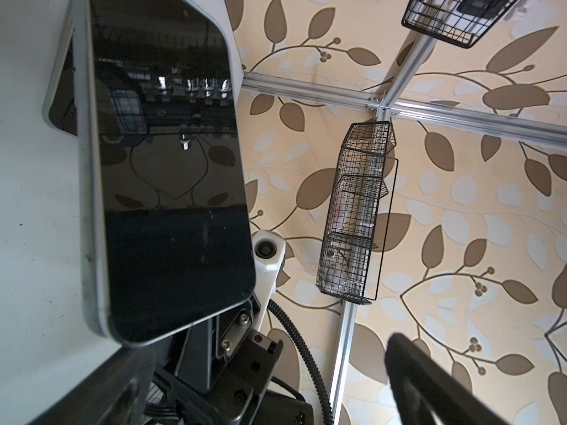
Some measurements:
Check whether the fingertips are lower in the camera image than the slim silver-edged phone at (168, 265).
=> Yes
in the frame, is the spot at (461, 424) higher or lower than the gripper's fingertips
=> Lower
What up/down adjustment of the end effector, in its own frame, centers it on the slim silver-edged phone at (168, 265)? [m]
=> Up 0.033 m
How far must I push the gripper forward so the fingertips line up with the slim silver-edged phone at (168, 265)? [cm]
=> 0.8 cm
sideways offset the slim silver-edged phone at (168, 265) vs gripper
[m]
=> Left 0.036 m
